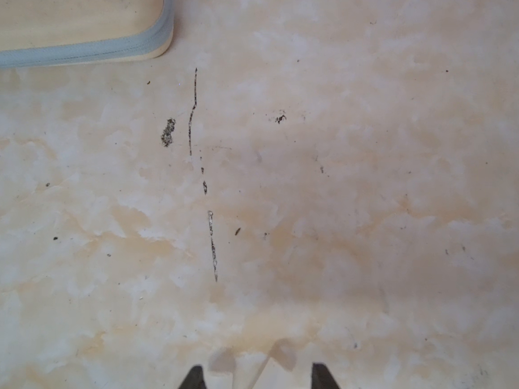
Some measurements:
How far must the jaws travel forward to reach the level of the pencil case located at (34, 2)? It's 16.2 centimetres.
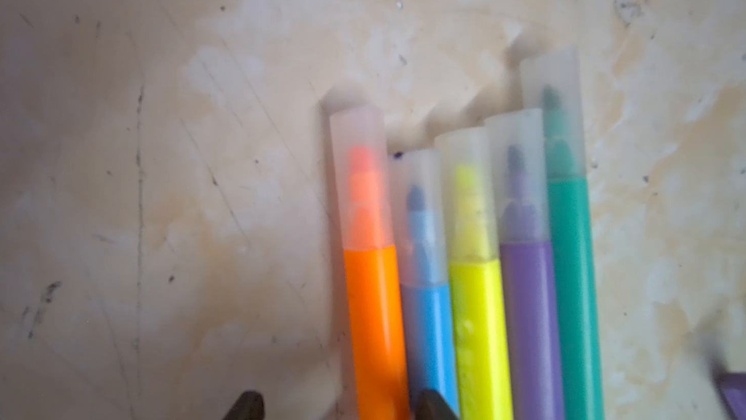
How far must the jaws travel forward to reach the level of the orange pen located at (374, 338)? It's 0.8 centimetres.
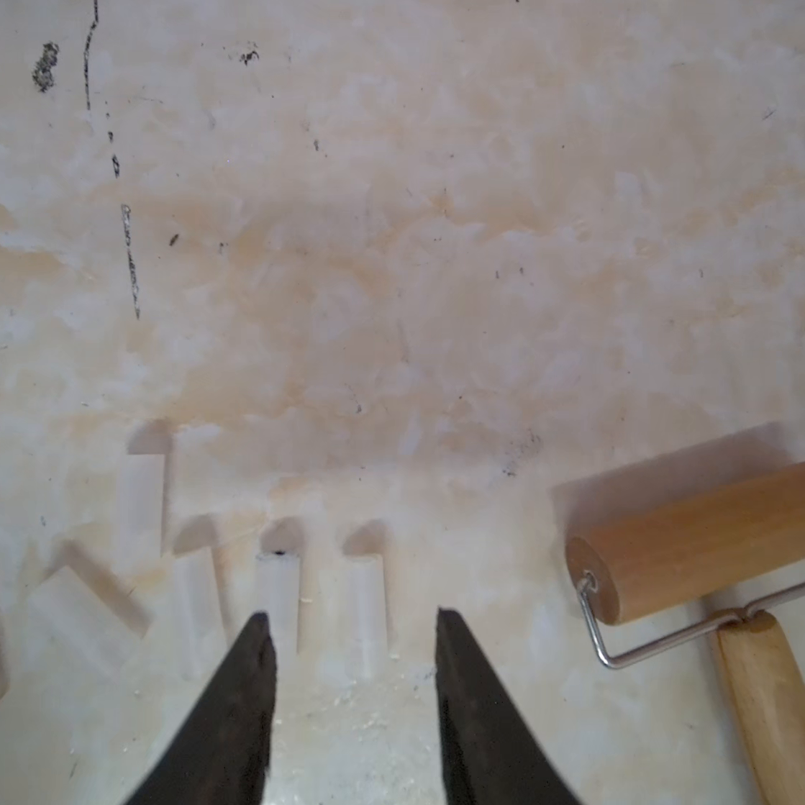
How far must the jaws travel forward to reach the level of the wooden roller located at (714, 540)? It's 6.3 centimetres.
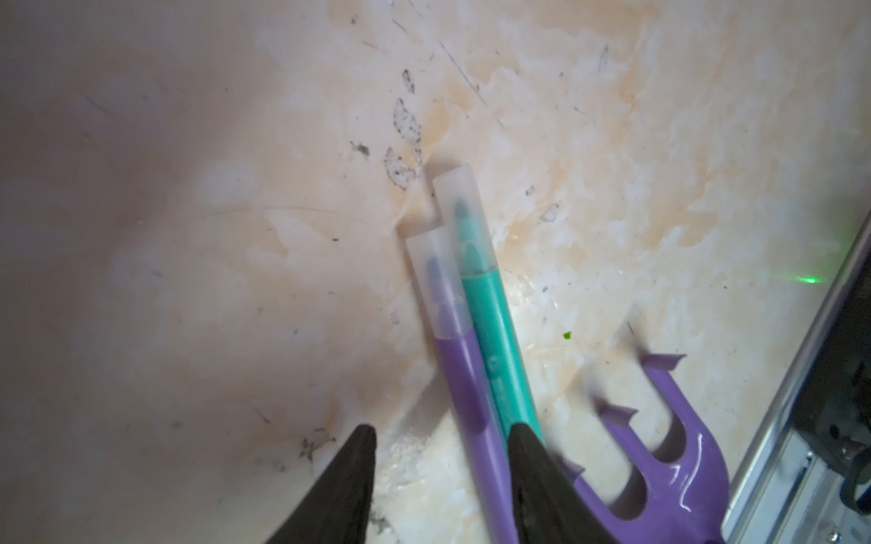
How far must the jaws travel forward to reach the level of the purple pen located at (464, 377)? It's 1.9 centimetres.
